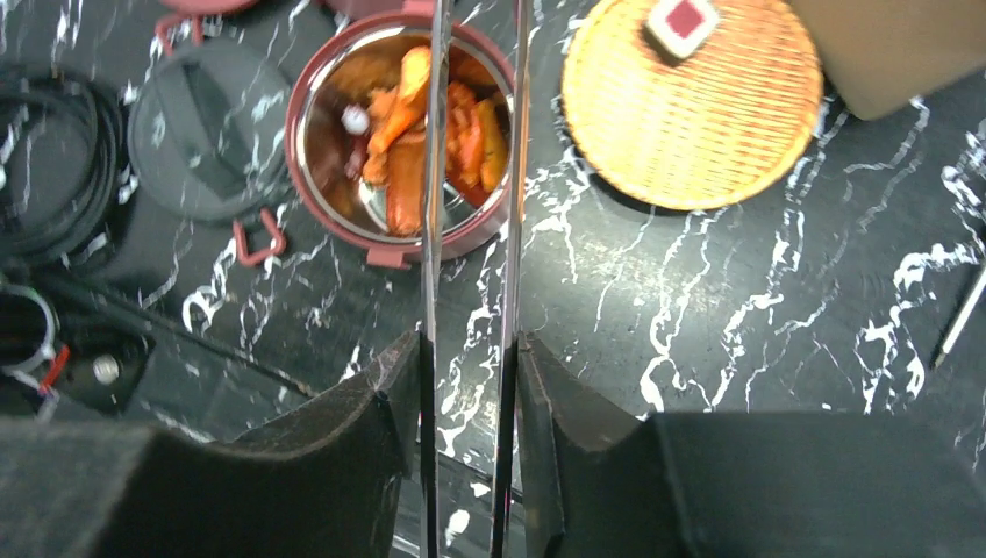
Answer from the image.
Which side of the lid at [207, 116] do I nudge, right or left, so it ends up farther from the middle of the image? right
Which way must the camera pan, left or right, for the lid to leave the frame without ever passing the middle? right
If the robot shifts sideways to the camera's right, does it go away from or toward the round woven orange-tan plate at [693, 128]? toward
